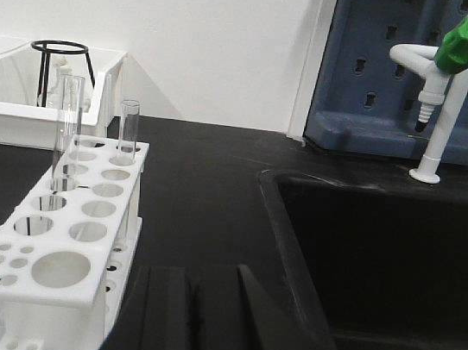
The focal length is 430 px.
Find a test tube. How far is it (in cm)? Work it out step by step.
Position in the image: (69, 111)
Endpoints: (62, 190), (72, 76)
Apparent span = sqrt((72 - 62)^2 + (190 - 76)^2) = 114 px
True span ≈ 8.0 cm
Distance = focal length * true span / apparent span = 430 * 8.0 / 114 = 30.2 cm
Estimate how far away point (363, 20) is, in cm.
69.2
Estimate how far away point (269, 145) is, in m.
0.73
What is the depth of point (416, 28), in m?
0.70
